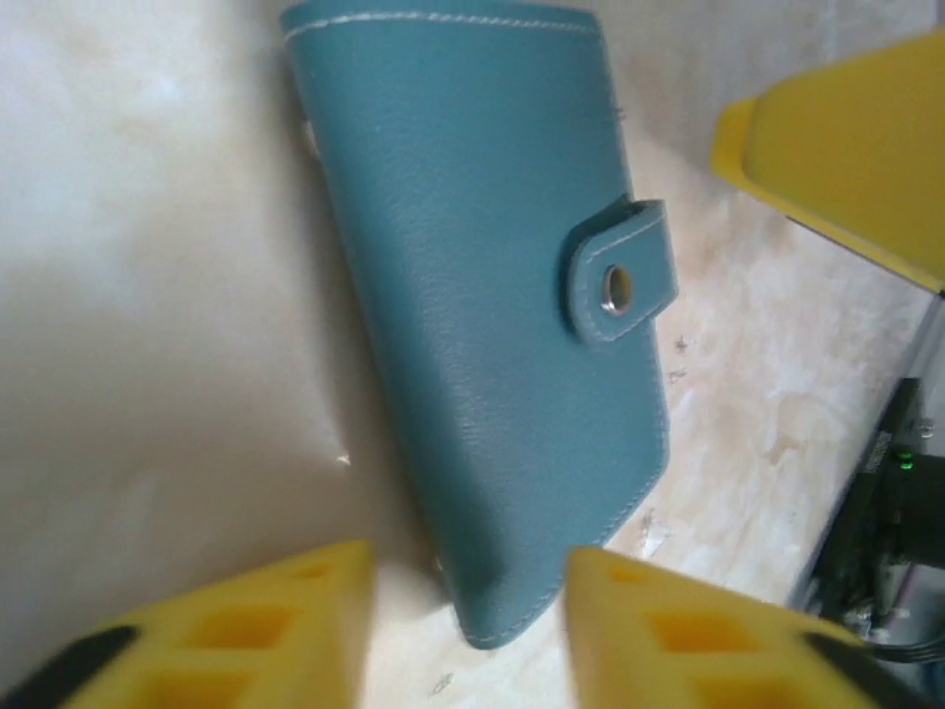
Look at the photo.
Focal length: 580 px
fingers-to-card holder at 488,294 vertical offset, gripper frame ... up: 1.6 in
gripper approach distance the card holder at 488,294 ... 0.7 in
